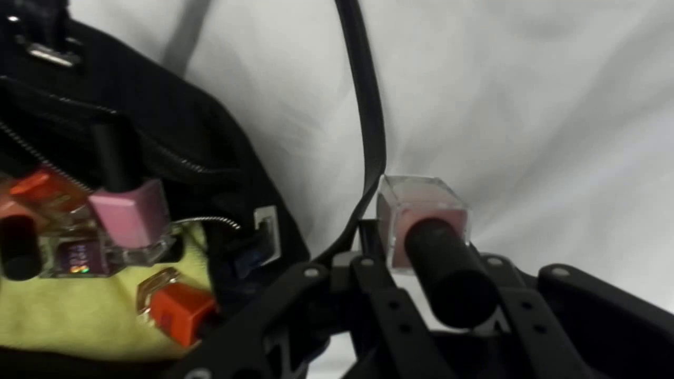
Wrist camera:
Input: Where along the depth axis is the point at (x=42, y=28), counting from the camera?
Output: 14.1 cm
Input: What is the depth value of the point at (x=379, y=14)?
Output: 23.2 cm
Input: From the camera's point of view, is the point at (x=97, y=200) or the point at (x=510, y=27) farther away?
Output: the point at (x=510, y=27)
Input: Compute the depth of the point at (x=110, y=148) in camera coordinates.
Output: 18.6 cm
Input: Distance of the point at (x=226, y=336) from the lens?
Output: 9.2 cm
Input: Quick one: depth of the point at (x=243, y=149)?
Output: 18.4 cm
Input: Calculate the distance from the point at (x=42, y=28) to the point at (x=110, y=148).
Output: 5.9 cm
